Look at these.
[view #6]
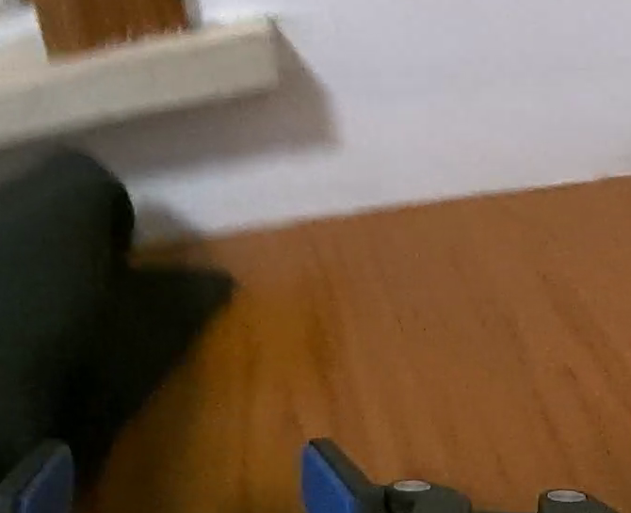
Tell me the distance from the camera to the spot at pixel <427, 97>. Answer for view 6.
15.4 in
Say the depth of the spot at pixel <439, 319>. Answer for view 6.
12.0 in
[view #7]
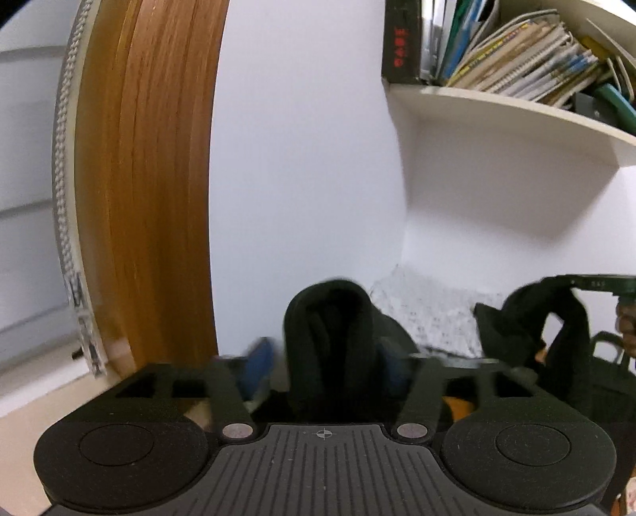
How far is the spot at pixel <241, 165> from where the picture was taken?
9.7 in
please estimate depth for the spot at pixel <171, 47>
4.9 in
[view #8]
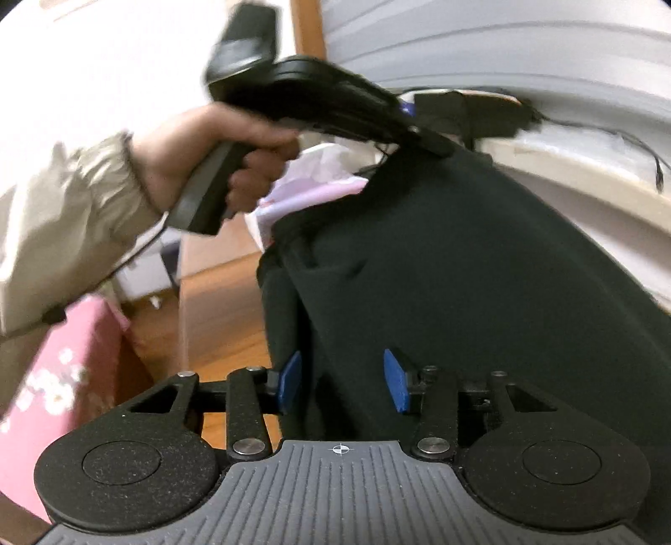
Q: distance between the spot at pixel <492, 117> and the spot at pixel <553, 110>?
3.4 in
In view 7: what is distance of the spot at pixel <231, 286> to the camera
10.5 in
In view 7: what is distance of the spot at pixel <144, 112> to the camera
5.2 in
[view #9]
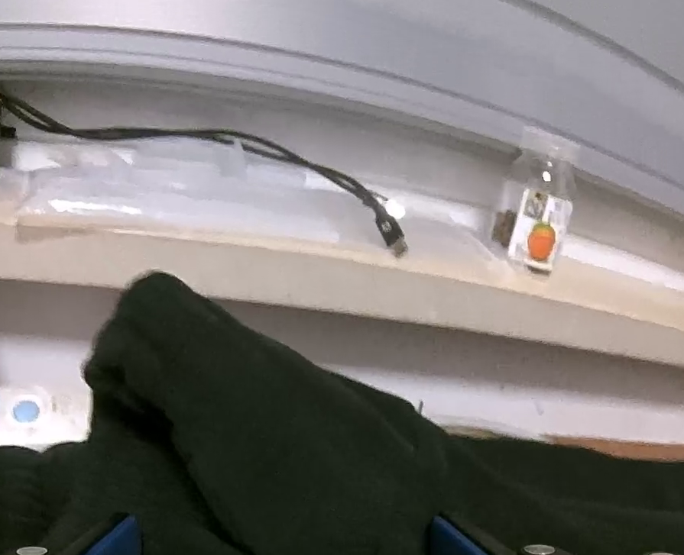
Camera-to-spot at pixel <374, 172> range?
14.6 in
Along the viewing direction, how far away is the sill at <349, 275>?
10.2 in
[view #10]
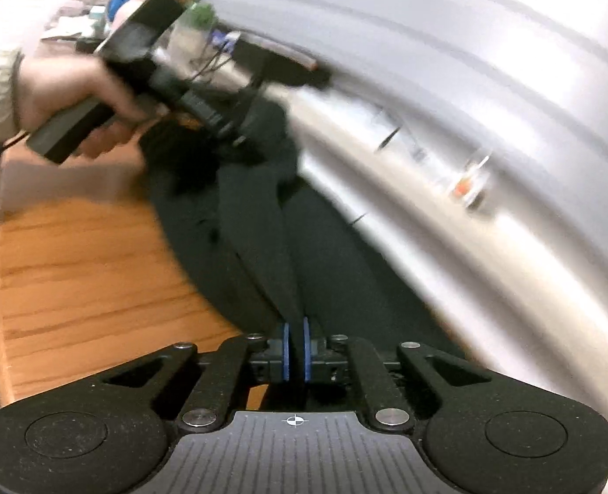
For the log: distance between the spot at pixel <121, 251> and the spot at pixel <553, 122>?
17.7 in
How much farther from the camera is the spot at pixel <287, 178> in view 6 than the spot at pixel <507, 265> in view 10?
4.3 in
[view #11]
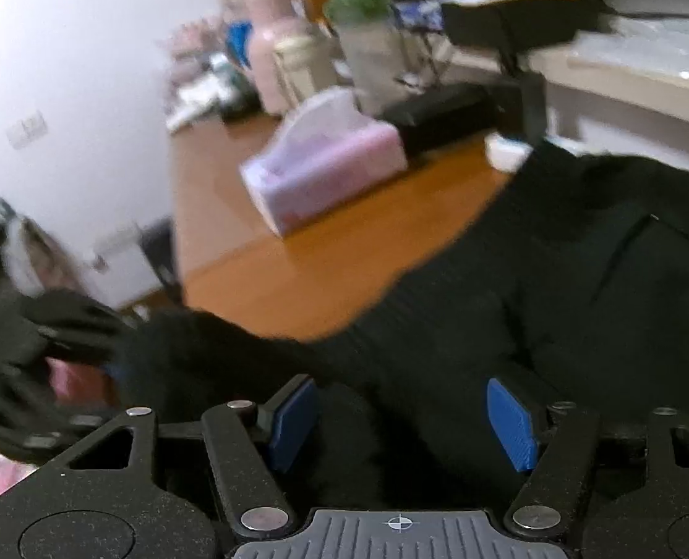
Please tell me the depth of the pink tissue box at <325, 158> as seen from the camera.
17.9 in
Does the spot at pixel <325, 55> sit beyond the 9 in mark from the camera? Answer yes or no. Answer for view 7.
yes
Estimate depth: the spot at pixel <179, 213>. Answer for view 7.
6.9 in
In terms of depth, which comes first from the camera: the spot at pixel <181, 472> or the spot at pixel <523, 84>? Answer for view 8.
the spot at pixel <181, 472>
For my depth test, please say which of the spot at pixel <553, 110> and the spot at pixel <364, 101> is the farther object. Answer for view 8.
the spot at pixel <553, 110>
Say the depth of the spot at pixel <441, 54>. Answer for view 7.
14.3 in
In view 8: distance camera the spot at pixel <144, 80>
47.7 in
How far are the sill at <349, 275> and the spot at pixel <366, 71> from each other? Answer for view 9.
5.7 in
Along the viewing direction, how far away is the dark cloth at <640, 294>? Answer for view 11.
8.6 in
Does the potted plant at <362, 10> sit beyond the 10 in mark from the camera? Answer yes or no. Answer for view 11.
yes
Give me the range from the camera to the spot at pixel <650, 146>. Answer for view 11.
13.4 in
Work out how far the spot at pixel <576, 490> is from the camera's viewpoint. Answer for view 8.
1.5 in
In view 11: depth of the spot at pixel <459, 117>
19.5 in
